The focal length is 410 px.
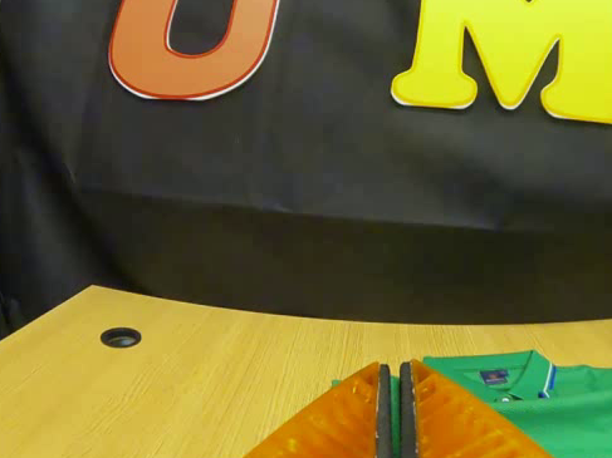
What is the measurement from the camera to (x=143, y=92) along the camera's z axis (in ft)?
1.752

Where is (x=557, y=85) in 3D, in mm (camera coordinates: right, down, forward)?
(325, -214, 422)

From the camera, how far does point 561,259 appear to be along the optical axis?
49.5cm

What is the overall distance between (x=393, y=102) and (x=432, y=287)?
0.962ft

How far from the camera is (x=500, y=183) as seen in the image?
476 millimetres

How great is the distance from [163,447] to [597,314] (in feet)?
2.067

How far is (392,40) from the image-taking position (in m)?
0.464

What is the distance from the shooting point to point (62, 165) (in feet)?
1.912

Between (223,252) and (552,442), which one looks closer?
(552,442)

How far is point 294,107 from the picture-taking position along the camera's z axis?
50.8cm

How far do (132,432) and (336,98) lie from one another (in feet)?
1.615

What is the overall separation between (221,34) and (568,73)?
492 mm

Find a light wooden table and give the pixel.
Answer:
(77, 434)

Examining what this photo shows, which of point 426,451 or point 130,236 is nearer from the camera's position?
point 426,451

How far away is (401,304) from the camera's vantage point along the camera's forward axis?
55.0cm

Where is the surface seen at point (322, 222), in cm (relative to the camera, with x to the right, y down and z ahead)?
(2.1, -0.9, 53.5)

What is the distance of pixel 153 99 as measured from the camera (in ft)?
1.763

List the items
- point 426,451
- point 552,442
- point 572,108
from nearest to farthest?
1. point 426,451
2. point 552,442
3. point 572,108
